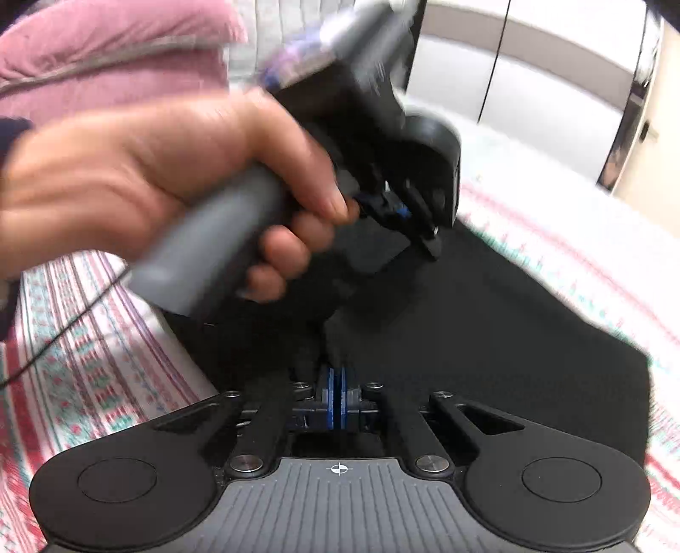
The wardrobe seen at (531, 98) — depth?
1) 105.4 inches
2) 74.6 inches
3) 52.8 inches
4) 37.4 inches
3
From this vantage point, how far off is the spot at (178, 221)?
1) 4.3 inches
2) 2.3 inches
1
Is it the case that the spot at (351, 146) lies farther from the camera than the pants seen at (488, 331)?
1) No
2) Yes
1
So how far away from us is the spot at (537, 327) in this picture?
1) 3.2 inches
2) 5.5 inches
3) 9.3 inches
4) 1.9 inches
3
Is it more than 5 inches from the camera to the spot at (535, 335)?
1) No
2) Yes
2
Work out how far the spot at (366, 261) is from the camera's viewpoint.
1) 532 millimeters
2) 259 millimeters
2
